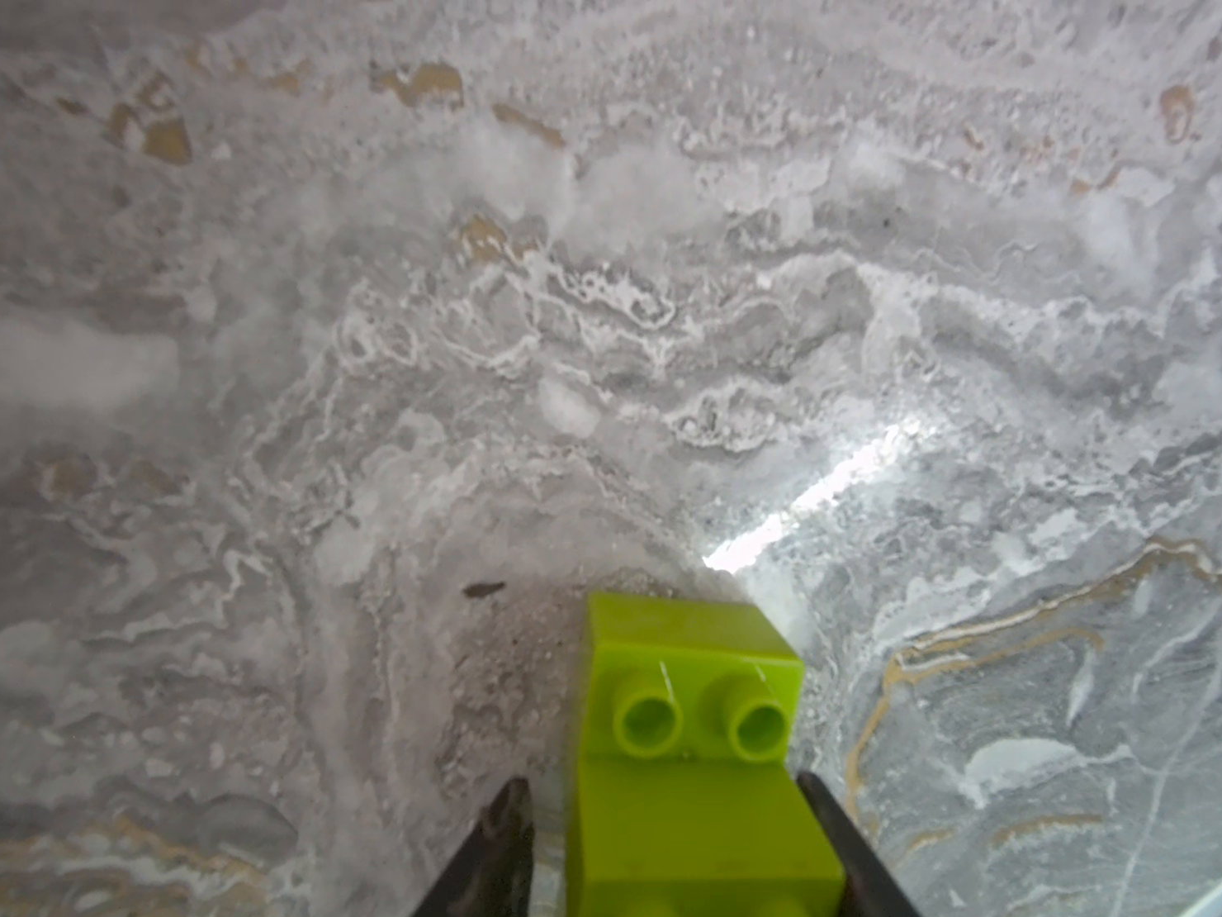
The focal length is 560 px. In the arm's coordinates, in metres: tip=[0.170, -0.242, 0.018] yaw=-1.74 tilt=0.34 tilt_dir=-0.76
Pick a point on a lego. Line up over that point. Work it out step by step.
Lego: pixel (706, 879)
Where the gripper would land: (665, 801)
Error right in the image ≈ -0.001 m
Error up in the image ≈ 0.014 m, ignoring height (the point only appears below the landing spot because of the viewpoint)
Image right, in the arm's axes = (cos(yaw), sin(yaw)) = (cos(-1.74), sin(-1.74)) = (-0.168, -0.986)
Image up, in the arm's axes = (-sin(yaw), cos(yaw)) = (0.986, -0.168)
Move = error right × image right + error up × image up = -0.001 × (-0.168, -0.986) + 0.014 × (0.986, -0.168) = (0.014, -0.001) m
Goal = tip + move = (0.170, -0.242) + (0.014, -0.001) = (0.184, -0.243) m
Length of the move = √(0.014² + (-0.001)²) = 0.014 m
Lined up before the move (within 0.02 m)? 0.014 < 0.02, so yes
